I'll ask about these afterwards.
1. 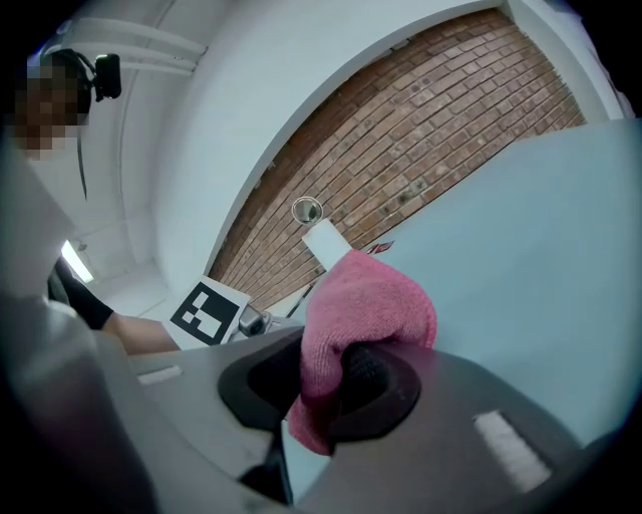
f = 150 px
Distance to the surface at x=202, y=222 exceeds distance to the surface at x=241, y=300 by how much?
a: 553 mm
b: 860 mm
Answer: b: 860 mm
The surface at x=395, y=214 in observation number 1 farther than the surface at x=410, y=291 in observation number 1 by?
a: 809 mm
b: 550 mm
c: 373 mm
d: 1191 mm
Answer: b: 550 mm
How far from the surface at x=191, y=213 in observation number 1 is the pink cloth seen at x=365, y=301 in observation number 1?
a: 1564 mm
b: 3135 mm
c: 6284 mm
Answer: a: 1564 mm
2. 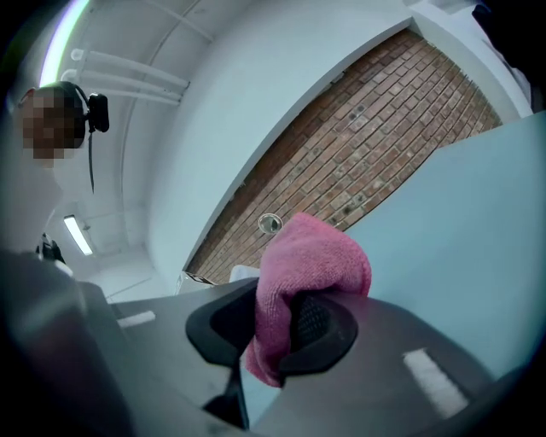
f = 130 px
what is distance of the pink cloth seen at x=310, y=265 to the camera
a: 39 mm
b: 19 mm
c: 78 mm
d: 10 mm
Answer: c: 78 mm
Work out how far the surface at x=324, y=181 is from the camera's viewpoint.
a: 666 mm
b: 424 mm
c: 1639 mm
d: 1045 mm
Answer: a: 666 mm
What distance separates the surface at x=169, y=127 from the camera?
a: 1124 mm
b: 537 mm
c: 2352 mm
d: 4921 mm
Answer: a: 1124 mm
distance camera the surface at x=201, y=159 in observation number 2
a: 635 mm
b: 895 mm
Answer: b: 895 mm
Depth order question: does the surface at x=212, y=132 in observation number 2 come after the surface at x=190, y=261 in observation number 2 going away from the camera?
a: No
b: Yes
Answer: a: No
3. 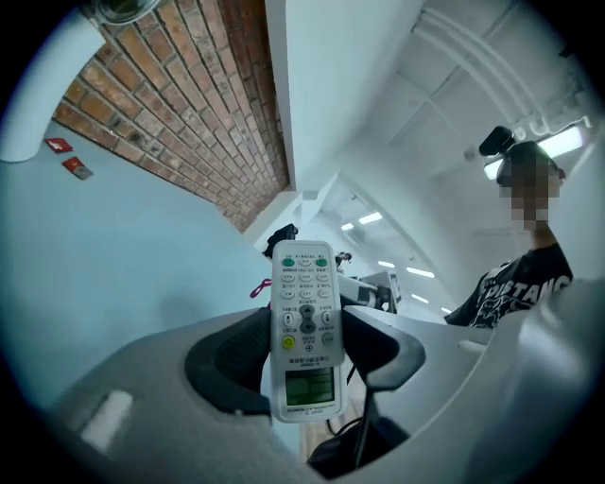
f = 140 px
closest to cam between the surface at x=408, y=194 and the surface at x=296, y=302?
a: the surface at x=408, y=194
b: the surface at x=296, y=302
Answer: b: the surface at x=296, y=302
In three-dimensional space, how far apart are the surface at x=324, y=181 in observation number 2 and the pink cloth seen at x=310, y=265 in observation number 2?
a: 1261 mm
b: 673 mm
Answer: b: 673 mm
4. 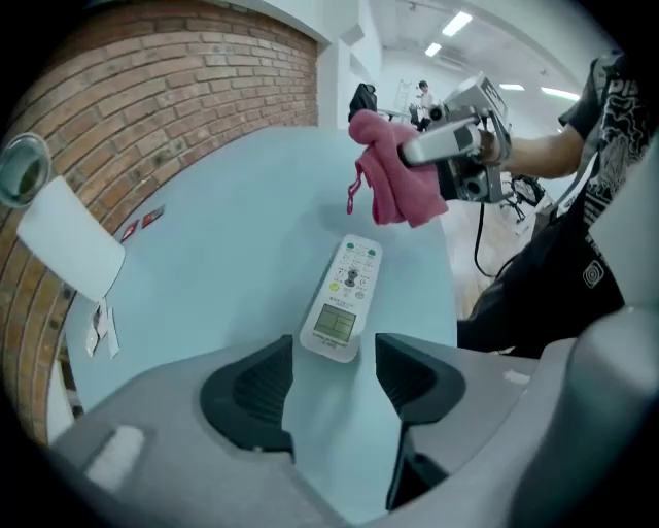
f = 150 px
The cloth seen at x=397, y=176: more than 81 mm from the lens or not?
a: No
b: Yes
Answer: b: Yes
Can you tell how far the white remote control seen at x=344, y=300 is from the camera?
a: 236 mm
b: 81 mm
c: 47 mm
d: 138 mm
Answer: d: 138 mm
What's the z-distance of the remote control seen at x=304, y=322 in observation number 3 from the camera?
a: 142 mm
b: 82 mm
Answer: b: 82 mm
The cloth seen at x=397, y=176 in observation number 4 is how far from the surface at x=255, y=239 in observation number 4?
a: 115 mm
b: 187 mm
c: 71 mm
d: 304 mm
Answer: b: 187 mm
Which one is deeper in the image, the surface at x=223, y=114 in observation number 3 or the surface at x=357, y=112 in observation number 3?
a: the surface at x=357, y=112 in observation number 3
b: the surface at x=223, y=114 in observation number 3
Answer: a: the surface at x=357, y=112 in observation number 3
